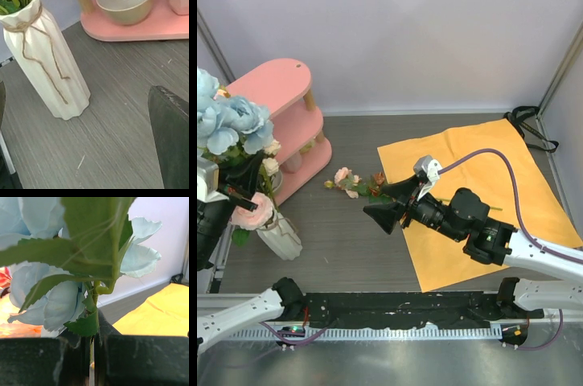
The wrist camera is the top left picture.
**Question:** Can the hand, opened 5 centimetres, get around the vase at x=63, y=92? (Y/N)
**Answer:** N

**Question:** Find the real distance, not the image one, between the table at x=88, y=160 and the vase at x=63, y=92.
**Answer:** 11.3 centimetres

